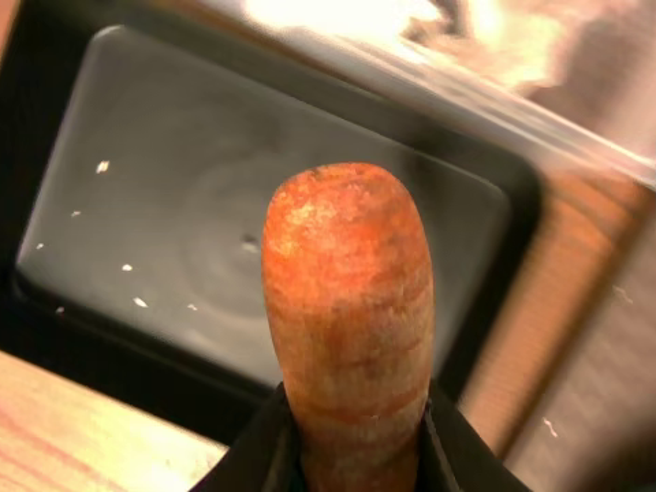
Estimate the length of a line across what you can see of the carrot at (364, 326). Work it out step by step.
True size ≈ 2.6 cm
Edges: (270, 331), (431, 324)
Size in the image = √((431 − 270)² + (331 − 324)²) = 161 px
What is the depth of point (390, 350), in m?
0.068
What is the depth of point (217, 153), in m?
0.248
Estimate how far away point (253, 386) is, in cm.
25.8
